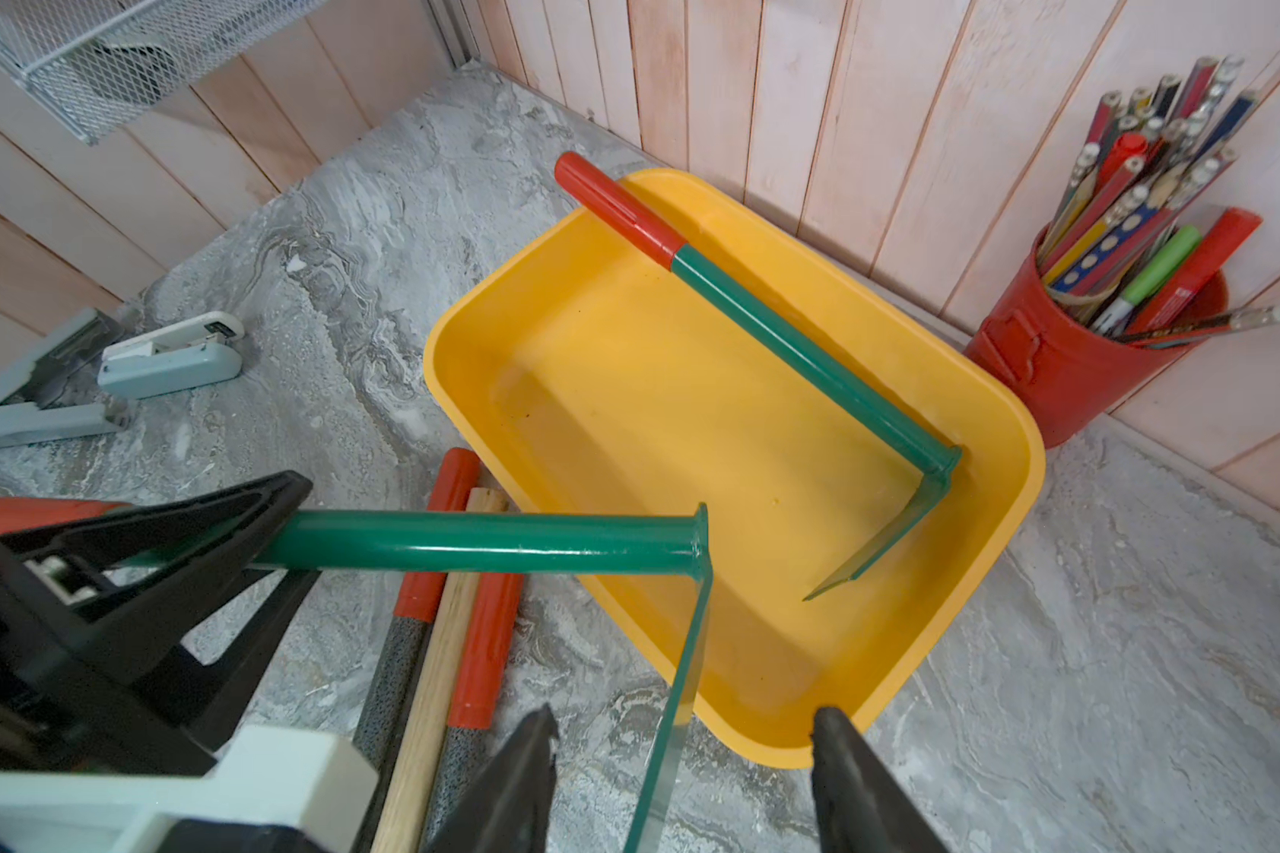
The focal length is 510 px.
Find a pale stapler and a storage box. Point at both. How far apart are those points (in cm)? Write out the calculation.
Pale stapler: pixel (170, 359), depth ≈ 42.3 cm
Storage box: pixel (617, 396), depth ≈ 40.8 cm
Offset across the image ≈ 37.4 cm
Depth offset = 42.3 - 40.8 = 1.5 cm
Total distance = √(offset across the image² + depth offset²) = √(37.4² + 1.5²) = 37.4 cm
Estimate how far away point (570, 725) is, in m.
0.318
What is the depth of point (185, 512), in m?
0.178
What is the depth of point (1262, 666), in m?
0.303
